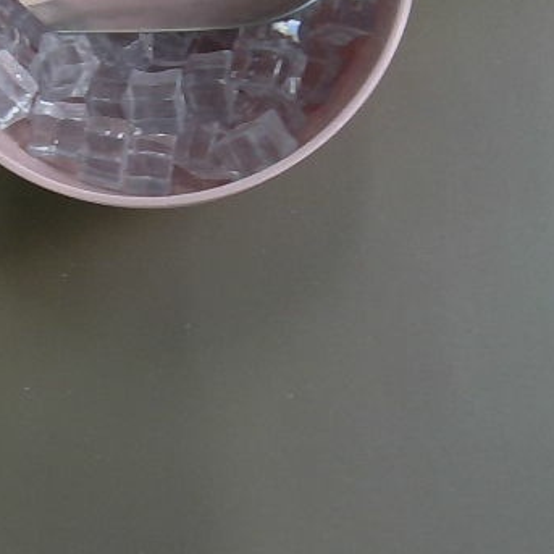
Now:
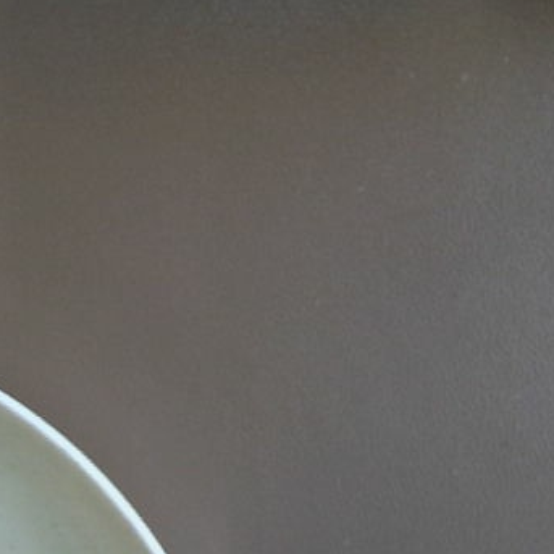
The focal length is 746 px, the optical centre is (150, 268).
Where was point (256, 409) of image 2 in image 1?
out of view
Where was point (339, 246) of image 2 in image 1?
out of view
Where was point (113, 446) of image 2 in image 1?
out of view
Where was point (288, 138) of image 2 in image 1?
out of view
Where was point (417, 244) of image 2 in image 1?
out of view
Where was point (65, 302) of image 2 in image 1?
out of view
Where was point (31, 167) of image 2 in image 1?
out of view
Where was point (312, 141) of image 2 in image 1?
out of view
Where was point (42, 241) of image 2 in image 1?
out of view
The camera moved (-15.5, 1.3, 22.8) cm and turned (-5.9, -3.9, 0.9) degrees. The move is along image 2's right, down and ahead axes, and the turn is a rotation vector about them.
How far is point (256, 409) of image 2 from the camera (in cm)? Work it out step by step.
Match in image 1: out of view, so can't triangulate
Depth by eye ~ 16.3 cm
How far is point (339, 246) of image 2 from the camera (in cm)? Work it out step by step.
Match in image 1: out of view, so can't triangulate
Depth by eye ~ 16.1 cm
